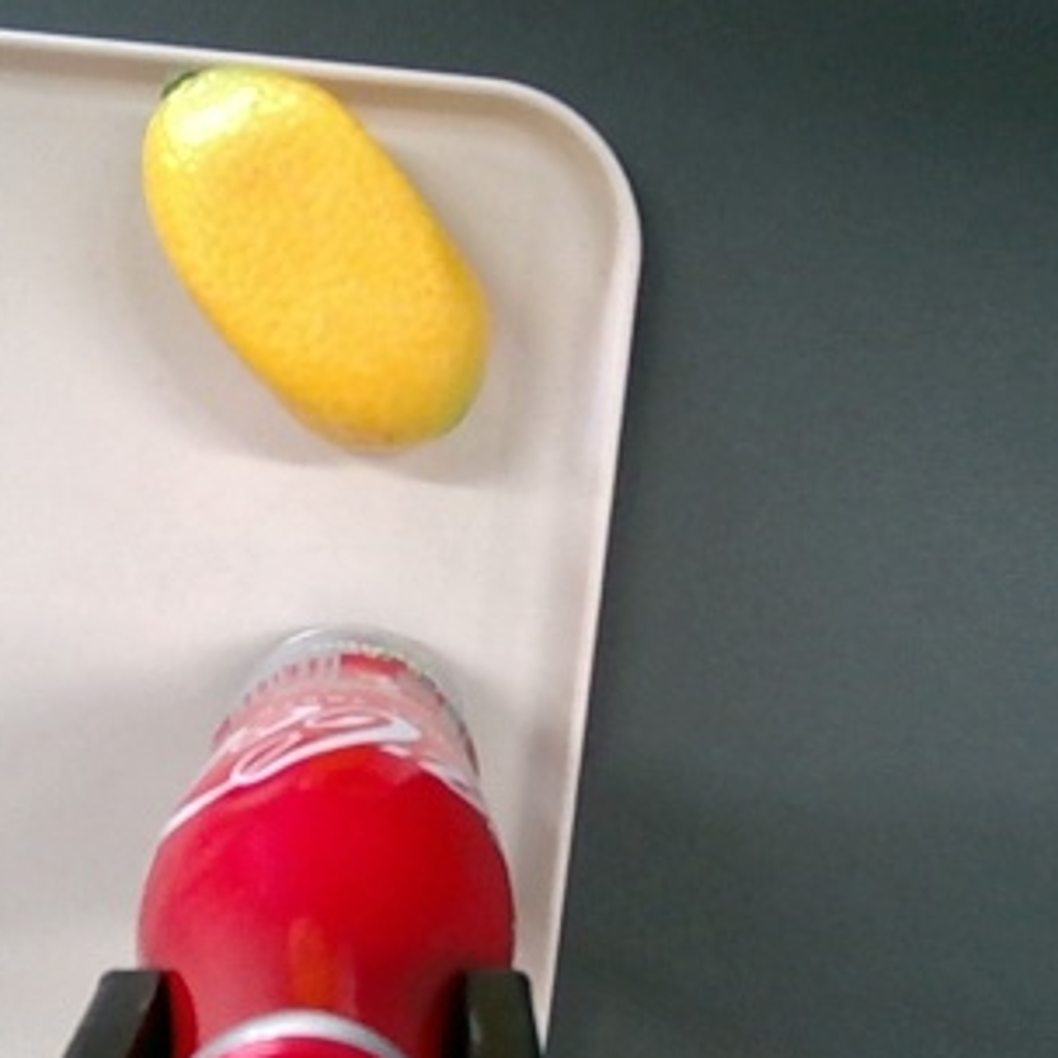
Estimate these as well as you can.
Query: Direction in the image for moving the lemon to the bottle? Answer up or down. Format: JSON
Result: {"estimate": "down"}
Query: Is the bottle a place that the lemon reaches by moving closer to the camera or farther from the camera? Format: JSON
Result: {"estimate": "closer"}
Query: camera fixed. does the lemon move left or right to get centred horizontally? Format: JSON
Result: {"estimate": "right"}
